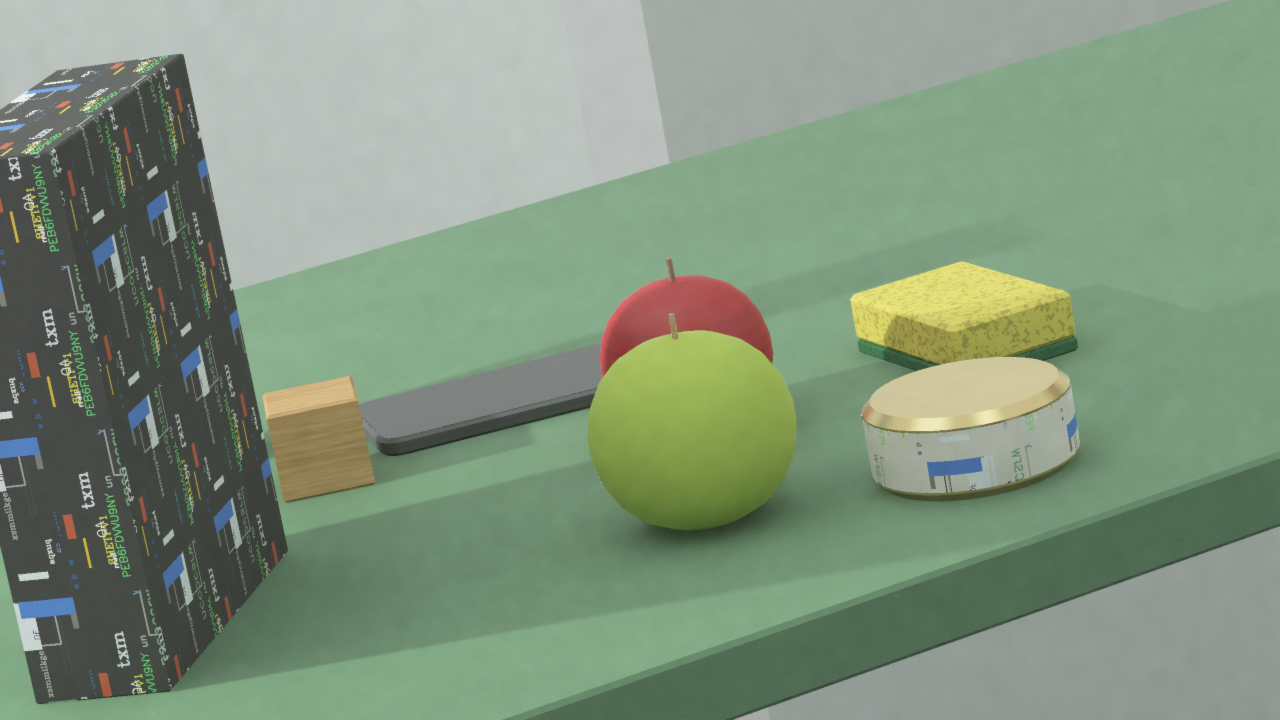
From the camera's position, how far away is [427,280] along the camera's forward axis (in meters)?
2.18

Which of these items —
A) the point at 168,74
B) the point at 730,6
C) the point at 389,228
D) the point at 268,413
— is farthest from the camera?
the point at 389,228

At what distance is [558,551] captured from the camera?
1.71 metres

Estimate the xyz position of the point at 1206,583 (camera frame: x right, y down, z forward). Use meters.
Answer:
(0.495, 0.195, 3.689)

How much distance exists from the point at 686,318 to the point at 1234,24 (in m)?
0.74

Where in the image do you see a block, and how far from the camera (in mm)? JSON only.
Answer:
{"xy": [318, 439], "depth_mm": 1833}

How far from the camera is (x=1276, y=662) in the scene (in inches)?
147.13

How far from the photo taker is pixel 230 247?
165.13 inches

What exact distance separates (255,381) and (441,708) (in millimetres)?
525

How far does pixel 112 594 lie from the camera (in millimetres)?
1614

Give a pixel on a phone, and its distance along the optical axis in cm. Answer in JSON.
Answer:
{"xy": [483, 402], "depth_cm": 190.8}

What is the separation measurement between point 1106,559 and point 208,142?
2.62 m

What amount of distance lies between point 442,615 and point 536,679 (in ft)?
0.33

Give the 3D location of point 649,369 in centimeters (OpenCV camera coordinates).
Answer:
(0.4, 0.4, 167.1)

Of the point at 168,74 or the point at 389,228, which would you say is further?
the point at 389,228

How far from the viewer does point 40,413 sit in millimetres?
1597

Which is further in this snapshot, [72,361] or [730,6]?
[730,6]

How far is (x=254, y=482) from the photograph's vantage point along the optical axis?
1.74 metres

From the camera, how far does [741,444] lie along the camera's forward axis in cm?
166.1
